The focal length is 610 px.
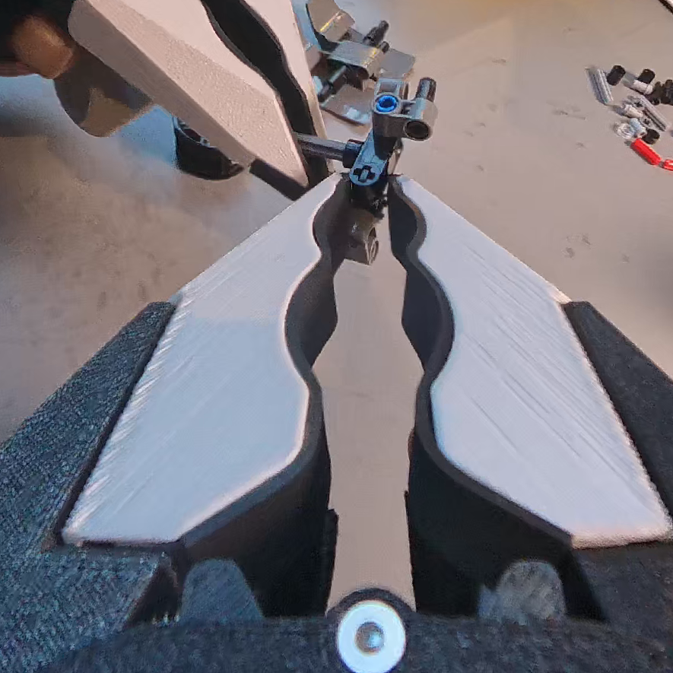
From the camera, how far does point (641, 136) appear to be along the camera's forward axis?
0.943 ft

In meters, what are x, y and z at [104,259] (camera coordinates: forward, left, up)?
(0.224, 0.081, 0.031)

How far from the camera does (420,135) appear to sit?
14.1 cm

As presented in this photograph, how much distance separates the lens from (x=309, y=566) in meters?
0.20

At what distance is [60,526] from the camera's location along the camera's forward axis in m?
0.07

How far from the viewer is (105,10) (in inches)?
4.84

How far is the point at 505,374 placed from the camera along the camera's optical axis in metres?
0.08

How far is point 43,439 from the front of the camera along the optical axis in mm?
79

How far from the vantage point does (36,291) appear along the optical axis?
0.22 meters

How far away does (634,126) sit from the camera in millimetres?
285

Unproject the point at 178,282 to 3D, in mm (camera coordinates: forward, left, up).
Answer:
(225, 55, 23)
